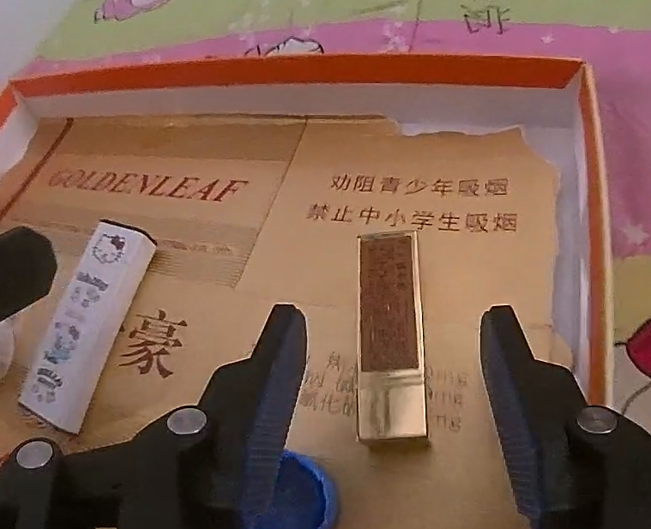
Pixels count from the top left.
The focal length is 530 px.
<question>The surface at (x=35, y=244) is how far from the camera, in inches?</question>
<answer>Roughly 4.8 in.</answer>
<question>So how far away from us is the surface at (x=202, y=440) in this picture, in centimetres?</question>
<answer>Roughly 8.0 cm.</answer>
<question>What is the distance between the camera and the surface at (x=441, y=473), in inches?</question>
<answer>Roughly 5.3 in.</answer>
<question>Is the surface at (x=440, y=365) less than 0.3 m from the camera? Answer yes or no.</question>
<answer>Yes.</answer>
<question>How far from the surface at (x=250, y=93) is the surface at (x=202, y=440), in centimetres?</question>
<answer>Roughly 16.9 cm.</answer>
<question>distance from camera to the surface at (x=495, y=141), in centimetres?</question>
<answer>Roughly 18.4 cm.</answer>
